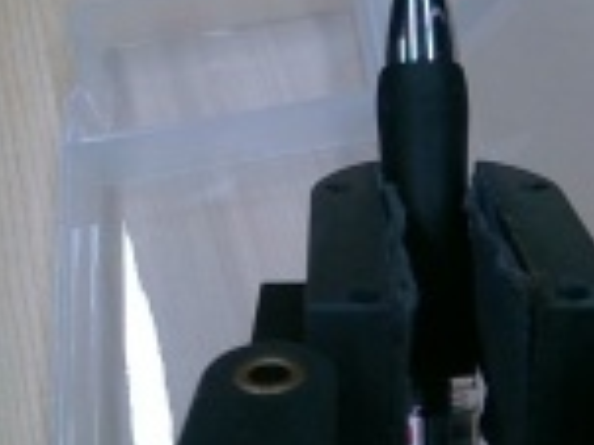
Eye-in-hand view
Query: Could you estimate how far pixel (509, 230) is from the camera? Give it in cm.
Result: 8.7 centimetres
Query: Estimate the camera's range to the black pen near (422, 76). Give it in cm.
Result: 9.5 centimetres
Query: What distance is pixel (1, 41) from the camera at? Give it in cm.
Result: 23.0 centimetres
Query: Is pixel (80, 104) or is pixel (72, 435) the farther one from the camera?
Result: Pixel (80, 104)
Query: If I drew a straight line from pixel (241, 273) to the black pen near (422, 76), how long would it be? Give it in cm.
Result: 10.2 centimetres
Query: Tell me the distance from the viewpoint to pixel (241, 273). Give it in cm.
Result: 19.0 centimetres
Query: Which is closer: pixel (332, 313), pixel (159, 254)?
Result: Pixel (332, 313)
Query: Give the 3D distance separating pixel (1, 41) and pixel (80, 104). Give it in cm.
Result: 3.3 centimetres
